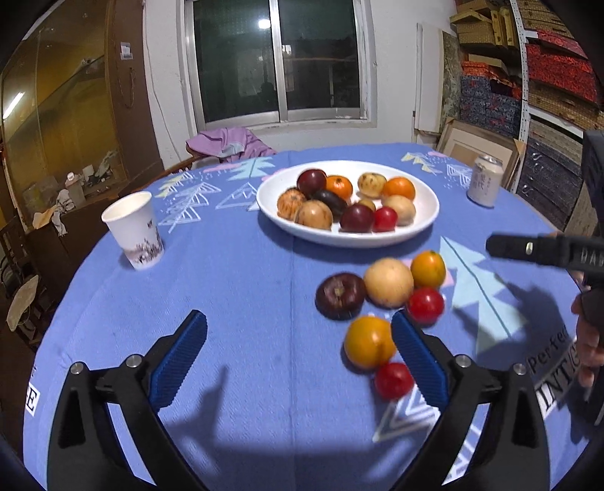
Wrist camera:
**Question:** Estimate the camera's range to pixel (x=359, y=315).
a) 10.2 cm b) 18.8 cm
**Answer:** b)

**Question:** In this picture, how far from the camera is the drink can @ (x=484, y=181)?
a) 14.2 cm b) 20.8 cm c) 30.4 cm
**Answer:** c)

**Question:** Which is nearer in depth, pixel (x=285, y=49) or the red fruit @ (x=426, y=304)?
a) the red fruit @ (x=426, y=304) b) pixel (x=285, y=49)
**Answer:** a)

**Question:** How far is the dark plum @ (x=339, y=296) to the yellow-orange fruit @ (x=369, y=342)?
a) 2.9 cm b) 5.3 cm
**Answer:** b)

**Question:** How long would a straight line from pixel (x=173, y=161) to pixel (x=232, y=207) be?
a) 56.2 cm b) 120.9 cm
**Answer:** b)

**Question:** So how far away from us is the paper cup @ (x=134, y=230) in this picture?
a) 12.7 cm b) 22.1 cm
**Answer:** b)

